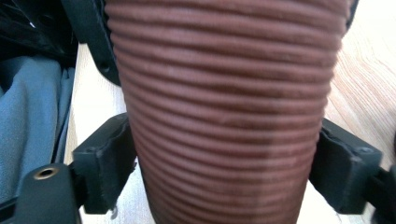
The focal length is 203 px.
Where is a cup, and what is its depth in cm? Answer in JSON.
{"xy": [224, 116], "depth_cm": 4.9}
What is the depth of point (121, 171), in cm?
7.7
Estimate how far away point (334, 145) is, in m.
0.068
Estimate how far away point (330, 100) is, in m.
0.177
